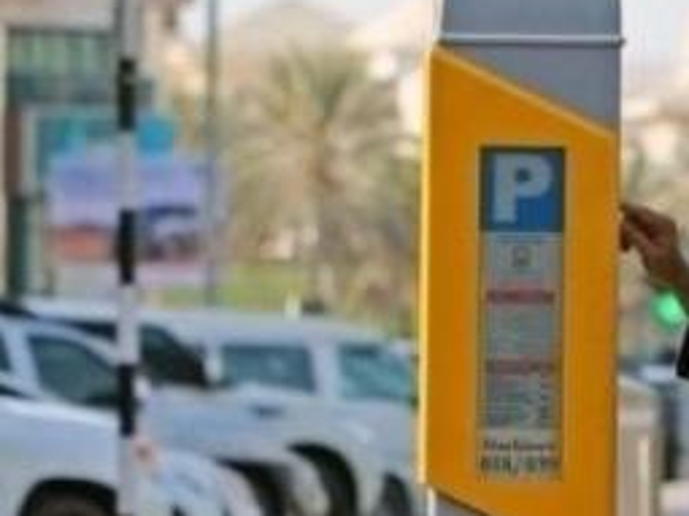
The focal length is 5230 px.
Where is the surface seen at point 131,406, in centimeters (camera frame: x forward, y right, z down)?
(2501, -102, 71)

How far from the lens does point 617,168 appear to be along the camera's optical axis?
867 centimetres

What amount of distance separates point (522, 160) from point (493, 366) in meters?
0.34

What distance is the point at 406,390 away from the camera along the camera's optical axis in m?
47.8

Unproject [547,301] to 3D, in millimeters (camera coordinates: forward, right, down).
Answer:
(8681, 336, 72)

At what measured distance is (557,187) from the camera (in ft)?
28.5

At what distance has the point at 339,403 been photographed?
150 feet

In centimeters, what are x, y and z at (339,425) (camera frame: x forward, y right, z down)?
(4424, -5, 142)

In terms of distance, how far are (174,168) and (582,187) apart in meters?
64.7

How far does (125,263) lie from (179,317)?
20.8 m

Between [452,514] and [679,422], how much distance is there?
58.2m

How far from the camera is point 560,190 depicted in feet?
28.5

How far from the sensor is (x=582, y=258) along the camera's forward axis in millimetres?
8661

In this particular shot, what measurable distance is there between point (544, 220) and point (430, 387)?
0.33 meters

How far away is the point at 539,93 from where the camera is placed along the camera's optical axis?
8721mm

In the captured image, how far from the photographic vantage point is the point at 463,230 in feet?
28.4

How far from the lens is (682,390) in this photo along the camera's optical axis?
6507cm
